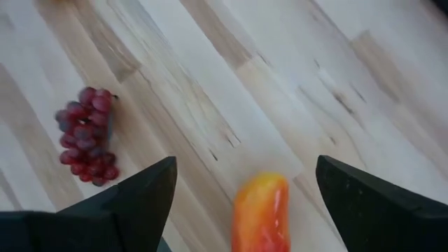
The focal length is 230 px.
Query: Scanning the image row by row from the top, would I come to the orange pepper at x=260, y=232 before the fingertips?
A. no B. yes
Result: A
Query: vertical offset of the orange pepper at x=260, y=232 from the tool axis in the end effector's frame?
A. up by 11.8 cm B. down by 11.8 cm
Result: B
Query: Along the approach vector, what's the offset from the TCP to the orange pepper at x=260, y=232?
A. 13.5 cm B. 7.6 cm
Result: B
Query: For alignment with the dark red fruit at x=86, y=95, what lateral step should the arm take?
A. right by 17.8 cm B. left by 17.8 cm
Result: B
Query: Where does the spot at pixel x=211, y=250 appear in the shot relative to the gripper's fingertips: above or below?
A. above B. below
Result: B
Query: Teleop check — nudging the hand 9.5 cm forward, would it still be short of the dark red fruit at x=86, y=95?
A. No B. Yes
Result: B
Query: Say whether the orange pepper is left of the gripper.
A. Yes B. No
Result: B
